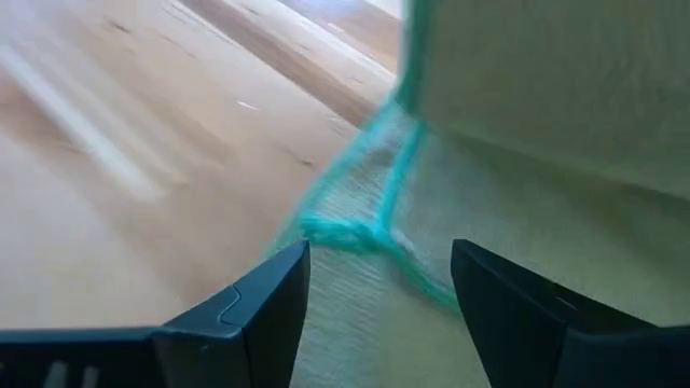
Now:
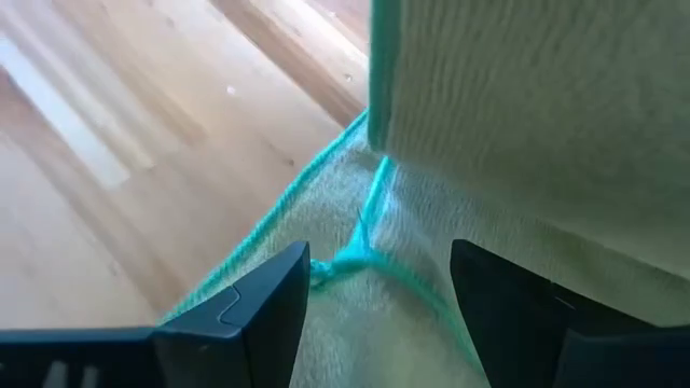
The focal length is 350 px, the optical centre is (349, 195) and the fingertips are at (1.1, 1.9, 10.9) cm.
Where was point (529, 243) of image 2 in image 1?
[568, 206]
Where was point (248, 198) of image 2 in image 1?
[273, 201]
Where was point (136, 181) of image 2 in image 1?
[170, 197]
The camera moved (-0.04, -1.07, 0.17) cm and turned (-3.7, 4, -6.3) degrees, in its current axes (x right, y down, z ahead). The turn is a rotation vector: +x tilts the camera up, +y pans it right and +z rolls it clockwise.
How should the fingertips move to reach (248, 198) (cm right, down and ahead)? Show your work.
In image 1: (273, 201)
Lens distortion: small
With the camera's turn undone = (273, 201) rotated by (3.7, -4, 6.3) degrees = (248, 168)
Shift in y = 168 - 198 = -30 px
Pixels from centre = 168 - 195 = -27 px
Depth = (focal length × move down - pixels from centre × move ahead) / shift = (350 × (-1.07) - (-27) × 0.17) / (-30) = (-374.5 - (-4.59)) / (-30) = -369.91 / (-30) = 12.3 cm
Right of the camera = (x - centre x) × depth / focal length = (248 - 349) × 12.3 / 350 = -3.5 cm
Down from the camera = (y - centre y) × depth / focal length = (198 - 195) × 12.3 / 350 = 0.1 cm
Offset = (right, down, depth) - fingertips = (-3.5, 0.1, 12.3) - (1.1, 1.9, 10.9) = (-4.6, -1.8, 1.4) cm
Between the fingers? no
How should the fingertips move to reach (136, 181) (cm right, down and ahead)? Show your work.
In image 1: (170, 197)
Lens distortion: small
With the camera's turn undone = (170, 197) rotated by (3.7, -4, 6.3) degrees = (139, 152)
Shift in y = 152 - 181 = -29 px
Pixels from centre = 152 - 195 = -43 px
Depth = (focal length × move down - pixels from centre × move ahead) / shift = (350 × (-1.07) - (-43) × 0.17) / (-29) = (-374.5 - (-7.31)) / (-29) = -367.19 / (-29) = 12.7 cm
Right of the camera = (x - centre x) × depth / focal length = (136 - 349) × 12.7 / 350 = -7.7 cm
Down from the camera = (y - centre y) × depth / focal length = (181 - 195) × 12.7 / 350 = -0.5 cm
Offset = (right, down, depth) - fingertips = (-7.7, -0.5, 12.7) - (1.1, 1.9, 10.9) = (-8.8, -2.4, 1.8) cm
Between the fingers? no
